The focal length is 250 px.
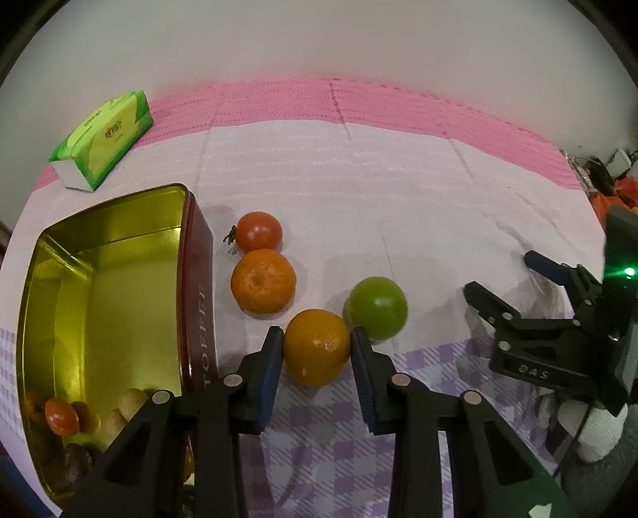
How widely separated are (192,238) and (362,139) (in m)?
0.202

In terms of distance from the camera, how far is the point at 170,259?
0.514 feet

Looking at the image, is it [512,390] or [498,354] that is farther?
[512,390]

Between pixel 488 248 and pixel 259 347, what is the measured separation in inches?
8.22

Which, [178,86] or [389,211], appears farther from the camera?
[178,86]

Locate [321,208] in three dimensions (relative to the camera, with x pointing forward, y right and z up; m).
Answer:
(0.187, 0.003, 0.049)

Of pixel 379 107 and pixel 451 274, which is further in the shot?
pixel 379 107

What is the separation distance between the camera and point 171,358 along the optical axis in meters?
0.129

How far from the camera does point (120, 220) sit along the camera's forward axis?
138 mm

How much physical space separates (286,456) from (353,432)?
0.042m

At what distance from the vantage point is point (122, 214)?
0.441 feet

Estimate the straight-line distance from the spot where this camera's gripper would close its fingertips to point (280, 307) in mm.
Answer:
25

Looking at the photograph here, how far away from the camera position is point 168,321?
139 millimetres

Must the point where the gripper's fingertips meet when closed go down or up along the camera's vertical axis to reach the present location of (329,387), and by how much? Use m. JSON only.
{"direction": "down", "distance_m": 0.034}

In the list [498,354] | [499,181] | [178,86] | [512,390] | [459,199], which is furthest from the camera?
[178,86]

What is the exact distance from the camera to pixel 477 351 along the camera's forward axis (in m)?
0.146

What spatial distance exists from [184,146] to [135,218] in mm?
123

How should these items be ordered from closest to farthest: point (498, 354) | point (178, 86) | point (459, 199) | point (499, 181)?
point (498, 354) < point (459, 199) < point (499, 181) < point (178, 86)

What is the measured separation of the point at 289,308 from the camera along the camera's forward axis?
0.152 meters

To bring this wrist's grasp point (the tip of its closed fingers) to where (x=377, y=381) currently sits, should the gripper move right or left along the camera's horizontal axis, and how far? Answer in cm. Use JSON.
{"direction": "right", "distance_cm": 2.1}

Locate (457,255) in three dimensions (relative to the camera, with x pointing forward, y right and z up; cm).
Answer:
(17.9, 11.6, 1.3)

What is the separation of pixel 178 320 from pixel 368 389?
0.084 metres

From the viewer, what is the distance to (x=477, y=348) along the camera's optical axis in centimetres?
14.7

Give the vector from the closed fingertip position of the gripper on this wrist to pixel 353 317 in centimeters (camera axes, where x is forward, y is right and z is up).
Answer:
(0.3, 2.0, 0.9)

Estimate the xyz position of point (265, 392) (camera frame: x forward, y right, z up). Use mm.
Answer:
(75, -18, -41)

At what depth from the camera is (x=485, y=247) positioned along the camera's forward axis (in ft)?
0.611

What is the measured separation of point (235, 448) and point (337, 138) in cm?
26.2
